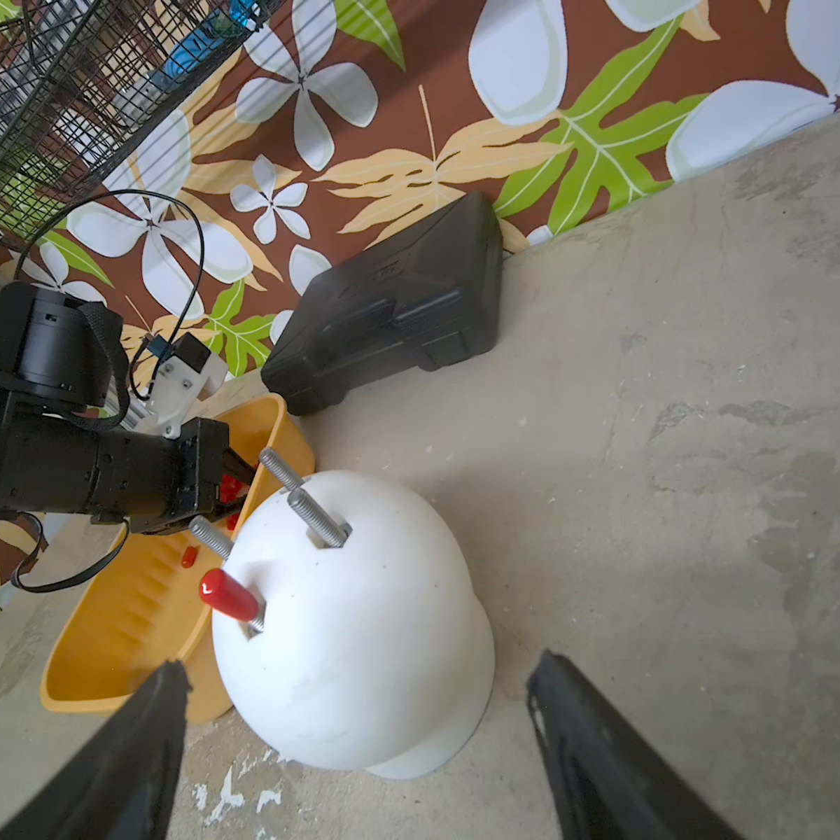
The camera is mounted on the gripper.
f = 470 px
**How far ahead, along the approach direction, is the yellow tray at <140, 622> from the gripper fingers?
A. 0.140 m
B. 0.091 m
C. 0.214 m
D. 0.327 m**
C

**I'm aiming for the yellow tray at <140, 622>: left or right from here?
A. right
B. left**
B

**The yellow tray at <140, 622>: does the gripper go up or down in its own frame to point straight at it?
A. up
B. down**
B

